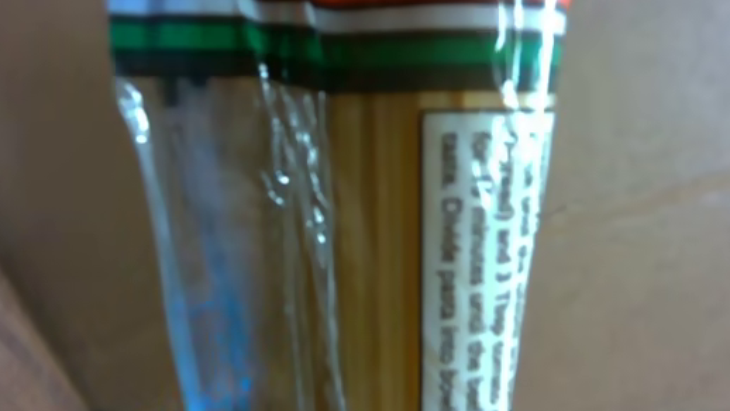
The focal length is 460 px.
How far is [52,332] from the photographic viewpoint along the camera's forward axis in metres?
0.241

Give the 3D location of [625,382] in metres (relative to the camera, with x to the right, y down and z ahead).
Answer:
(0.140, 0.095, 0.242)

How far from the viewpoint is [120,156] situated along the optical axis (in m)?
0.222

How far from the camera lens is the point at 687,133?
199 mm

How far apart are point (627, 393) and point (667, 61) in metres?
0.174

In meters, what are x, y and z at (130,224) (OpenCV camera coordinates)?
(-0.116, 0.009, 0.231)

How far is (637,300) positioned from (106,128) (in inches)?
10.77

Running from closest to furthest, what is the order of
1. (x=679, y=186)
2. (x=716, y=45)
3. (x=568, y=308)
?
1. (x=716, y=45)
2. (x=679, y=186)
3. (x=568, y=308)

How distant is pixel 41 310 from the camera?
0.239m

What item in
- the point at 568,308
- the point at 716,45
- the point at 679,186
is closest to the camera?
the point at 716,45

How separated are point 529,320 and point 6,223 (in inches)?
10.54

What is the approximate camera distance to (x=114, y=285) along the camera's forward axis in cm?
24.1

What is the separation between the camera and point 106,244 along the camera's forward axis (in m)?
0.235

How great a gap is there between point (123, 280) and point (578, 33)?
0.249m

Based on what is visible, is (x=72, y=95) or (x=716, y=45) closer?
(x=716, y=45)

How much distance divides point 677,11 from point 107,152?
26.4 centimetres

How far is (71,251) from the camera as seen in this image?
0.237m

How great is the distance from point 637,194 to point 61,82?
0.274 meters

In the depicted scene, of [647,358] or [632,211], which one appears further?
[647,358]

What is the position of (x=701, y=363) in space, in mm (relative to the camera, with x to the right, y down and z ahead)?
(177, 84, 235)

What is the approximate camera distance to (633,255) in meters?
0.219

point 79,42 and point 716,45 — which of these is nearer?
point 716,45

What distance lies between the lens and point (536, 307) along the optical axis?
9.11 inches
